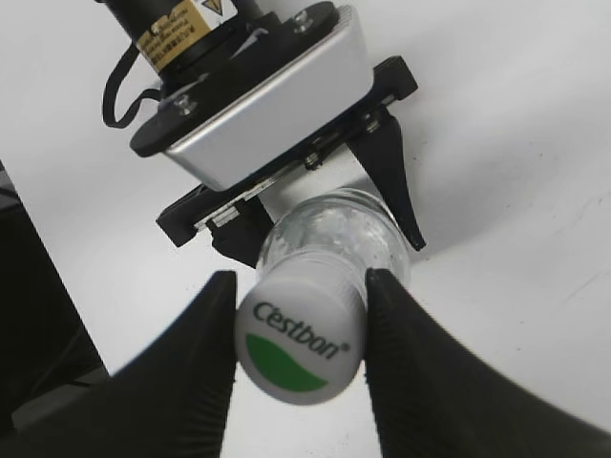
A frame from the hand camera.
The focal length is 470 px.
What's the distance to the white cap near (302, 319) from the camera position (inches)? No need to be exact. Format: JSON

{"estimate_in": 4}

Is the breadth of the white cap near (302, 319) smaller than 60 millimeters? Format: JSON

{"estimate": true}

